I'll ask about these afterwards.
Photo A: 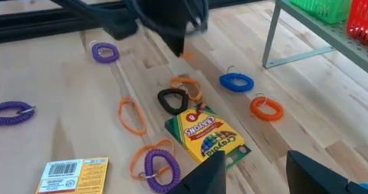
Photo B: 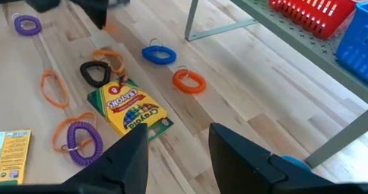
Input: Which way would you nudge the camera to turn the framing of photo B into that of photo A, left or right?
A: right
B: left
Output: B
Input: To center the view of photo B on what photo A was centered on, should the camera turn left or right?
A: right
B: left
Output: B
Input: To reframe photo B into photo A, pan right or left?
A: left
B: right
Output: A
